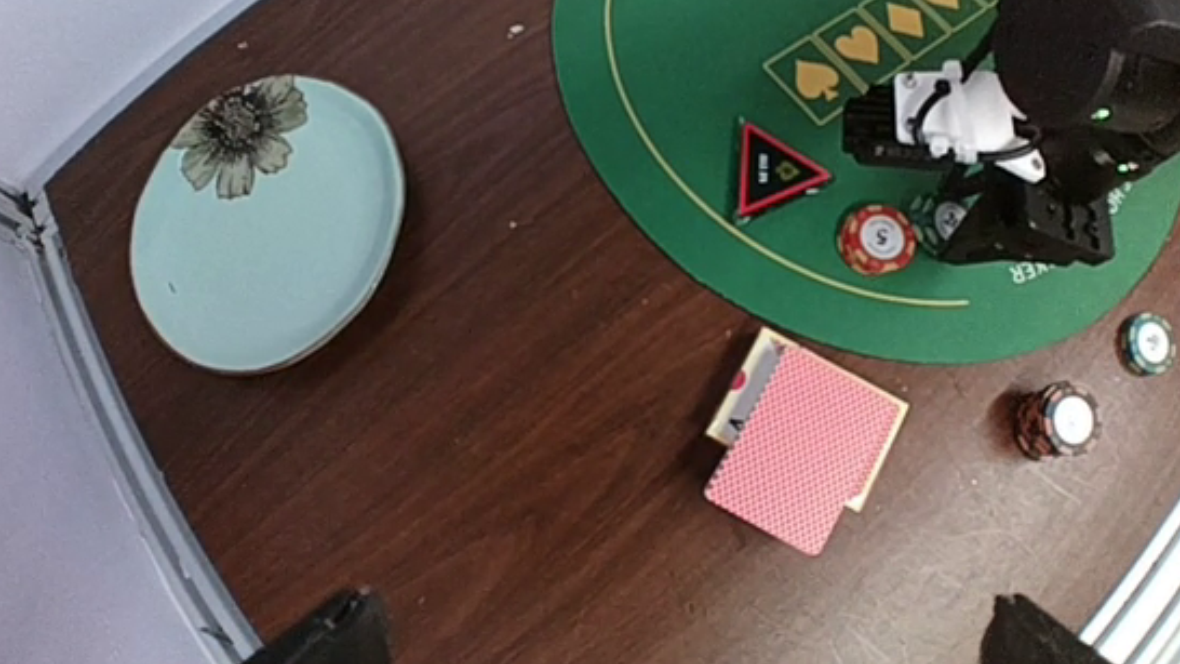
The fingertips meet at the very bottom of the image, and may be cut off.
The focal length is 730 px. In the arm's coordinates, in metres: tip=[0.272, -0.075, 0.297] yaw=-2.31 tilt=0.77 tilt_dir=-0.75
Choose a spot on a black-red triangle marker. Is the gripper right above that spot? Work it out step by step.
Black-red triangle marker: pixel (776, 176)
Going straight down, the gripper lands at: (674, 553)
Offset right in the image: about 0.058 m
Offset up in the image: about 0.213 m
Image right, in the arm's axes = (cos(yaw), sin(yaw)) = (cos(-2.31), sin(-2.31)) = (-0.674, -0.739)
Image up, in the arm's axes = (-sin(yaw), cos(yaw)) = (0.739, -0.674)
Move = offset right * image right + offset up * image up = 0.058 * (-0.674, -0.739) + 0.213 * (0.739, -0.674) = (0.118, -0.186) m
New position = tip + move = (0.272, -0.075) + (0.118, -0.186) = (0.390, -0.261) m
Distance to move = sqrt(0.118^2 + (-0.186)^2) = 0.220 m
Lined up (within 0.02 m)? 0.220 >= 0.02, so no
